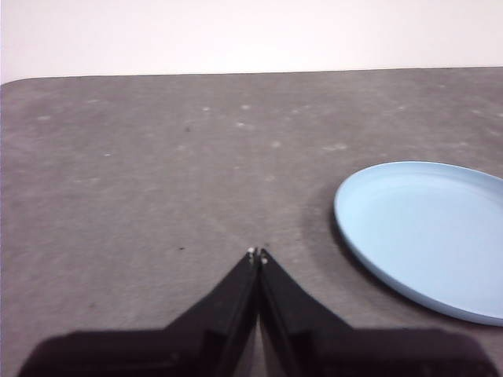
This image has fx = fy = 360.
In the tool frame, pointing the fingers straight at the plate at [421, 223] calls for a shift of 14.9 cm right and 7.4 cm down.
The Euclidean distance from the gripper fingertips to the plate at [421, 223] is 25.4 cm.
